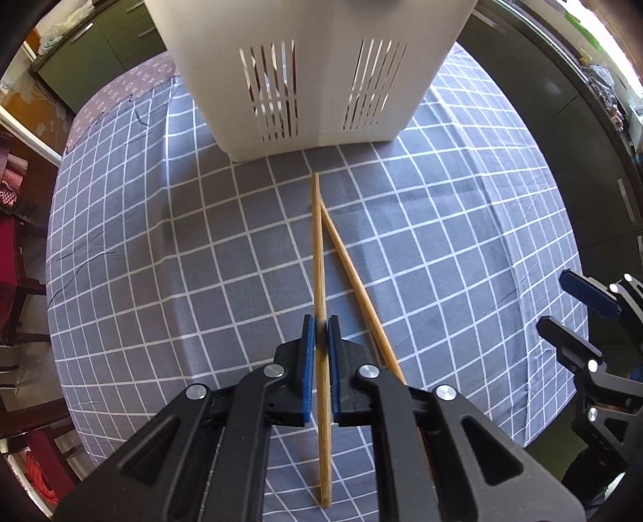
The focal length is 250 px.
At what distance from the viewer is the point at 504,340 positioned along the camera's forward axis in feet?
0.487

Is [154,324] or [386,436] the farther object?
[154,324]

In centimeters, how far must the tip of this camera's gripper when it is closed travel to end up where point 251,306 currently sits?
4.5

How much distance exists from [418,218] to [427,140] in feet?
0.240

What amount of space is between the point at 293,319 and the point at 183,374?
87 millimetres

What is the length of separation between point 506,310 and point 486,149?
0.146m

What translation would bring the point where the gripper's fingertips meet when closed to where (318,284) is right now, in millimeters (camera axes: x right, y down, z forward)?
(-1, -23, 8)

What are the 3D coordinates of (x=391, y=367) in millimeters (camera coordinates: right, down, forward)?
(44, 65, 139)

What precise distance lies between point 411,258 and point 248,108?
0.134 metres

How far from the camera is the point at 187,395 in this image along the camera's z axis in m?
0.062

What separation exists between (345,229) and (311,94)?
8.5cm

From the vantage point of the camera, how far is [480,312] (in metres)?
0.151

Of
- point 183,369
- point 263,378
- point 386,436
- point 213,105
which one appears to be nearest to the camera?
point 386,436

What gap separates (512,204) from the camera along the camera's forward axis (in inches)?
6.62

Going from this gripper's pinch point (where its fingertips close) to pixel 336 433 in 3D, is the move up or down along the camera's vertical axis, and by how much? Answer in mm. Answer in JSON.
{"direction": "down", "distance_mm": 77}

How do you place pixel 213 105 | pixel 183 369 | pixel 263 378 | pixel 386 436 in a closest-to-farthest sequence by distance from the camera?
pixel 386 436 < pixel 263 378 < pixel 213 105 < pixel 183 369

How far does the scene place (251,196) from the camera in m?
0.157

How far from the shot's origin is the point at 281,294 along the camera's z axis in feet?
0.485

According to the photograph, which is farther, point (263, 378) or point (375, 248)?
point (375, 248)

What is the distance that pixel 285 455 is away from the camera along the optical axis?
130mm

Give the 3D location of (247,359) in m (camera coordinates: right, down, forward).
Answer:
(-0.045, 0.060, 0.140)

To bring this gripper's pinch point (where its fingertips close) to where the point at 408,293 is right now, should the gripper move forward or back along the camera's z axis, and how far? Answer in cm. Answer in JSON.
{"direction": "forward", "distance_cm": 2.1}

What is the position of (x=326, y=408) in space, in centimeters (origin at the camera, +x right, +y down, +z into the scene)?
(0.4, 8.0, 11.9)

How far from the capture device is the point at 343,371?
0.265 feet

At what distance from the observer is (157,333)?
139mm

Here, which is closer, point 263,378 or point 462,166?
point 263,378
